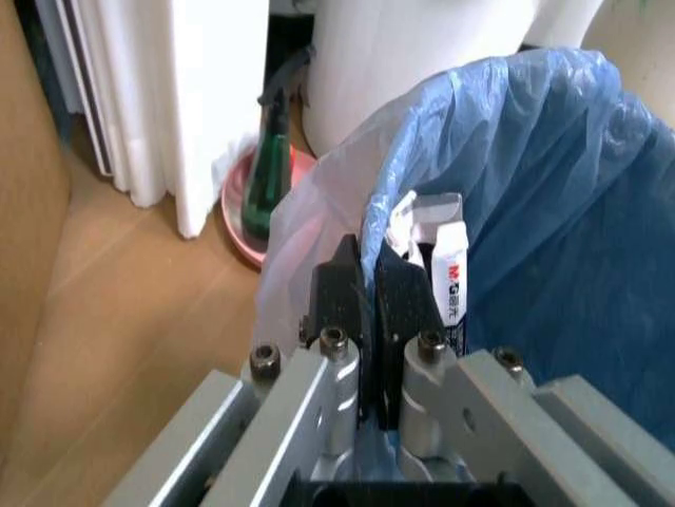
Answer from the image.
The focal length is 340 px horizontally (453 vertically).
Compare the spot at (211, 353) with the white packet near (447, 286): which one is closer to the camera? The white packet near (447, 286)
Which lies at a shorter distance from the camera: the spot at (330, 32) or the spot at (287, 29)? The spot at (330, 32)
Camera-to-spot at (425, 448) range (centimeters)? 9.3 cm
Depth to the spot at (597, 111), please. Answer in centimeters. 17.8 cm
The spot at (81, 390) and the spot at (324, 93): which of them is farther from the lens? The spot at (324, 93)
